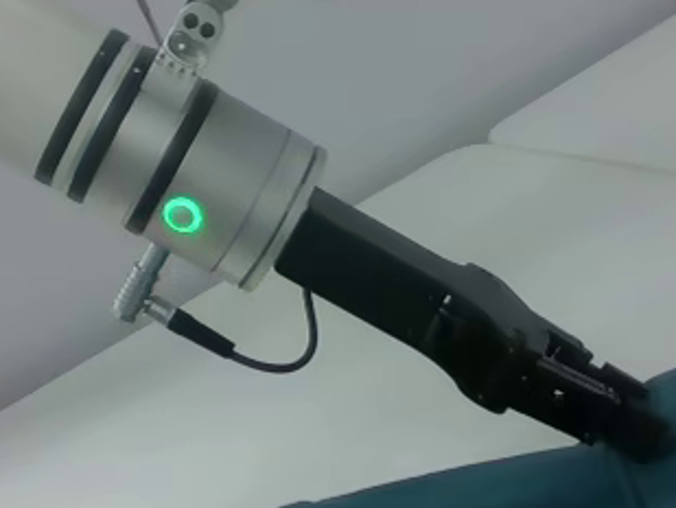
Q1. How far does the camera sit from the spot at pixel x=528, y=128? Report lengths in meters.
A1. 0.923m

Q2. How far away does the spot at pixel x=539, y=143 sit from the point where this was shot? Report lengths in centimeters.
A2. 88.8cm

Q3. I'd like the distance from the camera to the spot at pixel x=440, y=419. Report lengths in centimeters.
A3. 61.2cm

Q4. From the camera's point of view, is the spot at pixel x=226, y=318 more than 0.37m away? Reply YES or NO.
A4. YES

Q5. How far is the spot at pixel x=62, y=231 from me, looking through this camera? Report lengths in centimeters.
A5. 85.9cm

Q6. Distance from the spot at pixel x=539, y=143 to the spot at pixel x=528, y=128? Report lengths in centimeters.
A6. 3.8cm

